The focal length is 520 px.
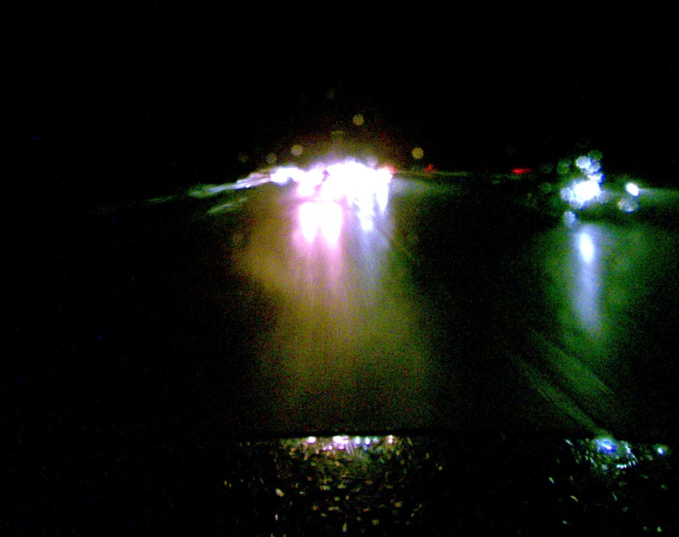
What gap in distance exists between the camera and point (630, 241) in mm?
10587

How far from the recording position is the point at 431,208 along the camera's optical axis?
19.2 metres

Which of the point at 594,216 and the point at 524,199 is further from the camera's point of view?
the point at 524,199

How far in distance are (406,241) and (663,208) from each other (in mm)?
9996

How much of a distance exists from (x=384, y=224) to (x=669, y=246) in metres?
6.92

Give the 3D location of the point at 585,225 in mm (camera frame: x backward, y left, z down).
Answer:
(-13169, -6165, -1081)

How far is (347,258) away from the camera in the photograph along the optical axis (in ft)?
31.9

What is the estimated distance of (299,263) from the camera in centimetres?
918

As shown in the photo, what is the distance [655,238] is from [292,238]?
306 inches

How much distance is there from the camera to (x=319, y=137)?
74402 millimetres

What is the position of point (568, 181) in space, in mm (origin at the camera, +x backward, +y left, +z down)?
(-16170, -7182, -2695)

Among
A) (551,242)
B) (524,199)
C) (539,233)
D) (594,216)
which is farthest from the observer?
(524,199)

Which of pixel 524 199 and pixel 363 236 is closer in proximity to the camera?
pixel 363 236

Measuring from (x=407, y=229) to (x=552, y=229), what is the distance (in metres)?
3.44

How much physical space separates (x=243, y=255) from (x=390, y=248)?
2.95 m

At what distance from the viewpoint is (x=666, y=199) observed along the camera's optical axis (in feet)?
64.2

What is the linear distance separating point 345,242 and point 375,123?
66.2 metres

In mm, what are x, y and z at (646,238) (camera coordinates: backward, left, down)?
(-10681, -6196, -598)

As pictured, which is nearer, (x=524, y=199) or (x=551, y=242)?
(x=551, y=242)

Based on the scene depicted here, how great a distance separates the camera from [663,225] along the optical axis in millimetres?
12710

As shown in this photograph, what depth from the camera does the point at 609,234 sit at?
11521 mm

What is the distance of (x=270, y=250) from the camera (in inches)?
426

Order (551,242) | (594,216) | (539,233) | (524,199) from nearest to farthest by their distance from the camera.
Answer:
(551,242), (539,233), (594,216), (524,199)
